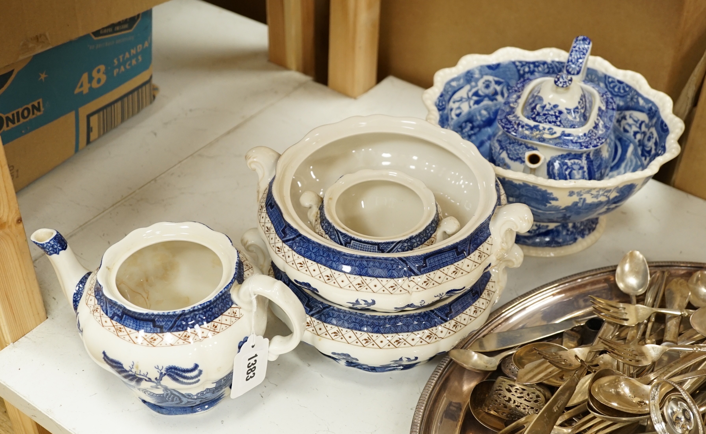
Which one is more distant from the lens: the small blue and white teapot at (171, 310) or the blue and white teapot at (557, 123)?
The blue and white teapot
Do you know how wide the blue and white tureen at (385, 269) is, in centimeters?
Roughly 25.0 centimeters
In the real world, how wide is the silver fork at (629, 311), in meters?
Roughly 0.020 meters
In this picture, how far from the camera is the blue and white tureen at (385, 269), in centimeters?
Roughly 94.1 centimeters
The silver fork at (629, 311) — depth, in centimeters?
Roughly 105.0 centimeters
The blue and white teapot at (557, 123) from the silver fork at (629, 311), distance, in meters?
Roughly 0.208 meters
